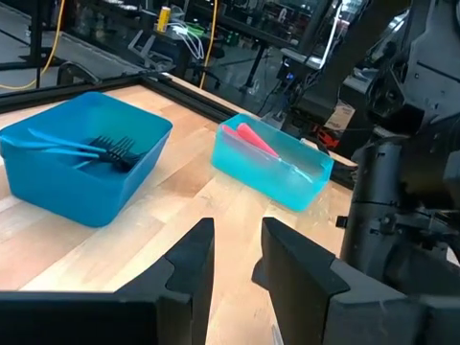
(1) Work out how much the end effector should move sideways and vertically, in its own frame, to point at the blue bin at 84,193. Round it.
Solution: 13 cm left, 6 cm down.
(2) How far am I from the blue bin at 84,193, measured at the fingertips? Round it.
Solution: 22 cm.
